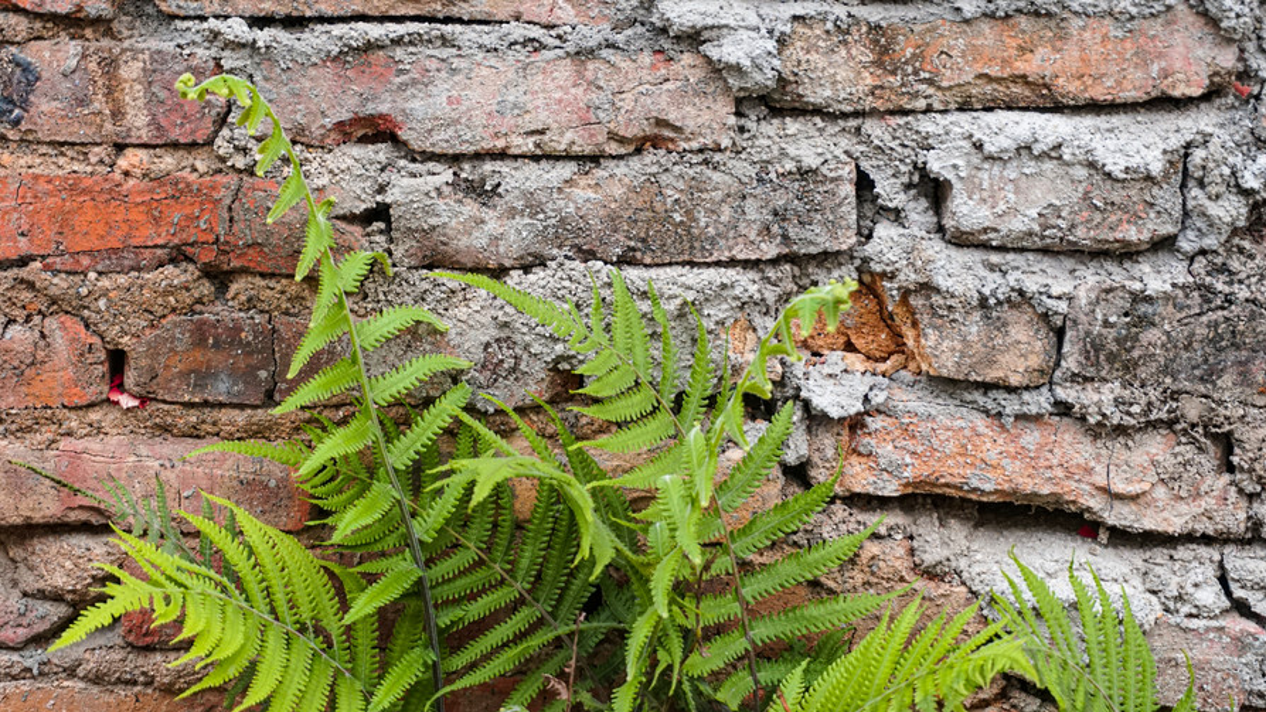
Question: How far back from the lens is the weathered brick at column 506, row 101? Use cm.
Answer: 65.1 centimeters

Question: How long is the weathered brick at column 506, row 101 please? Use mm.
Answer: 220 millimeters

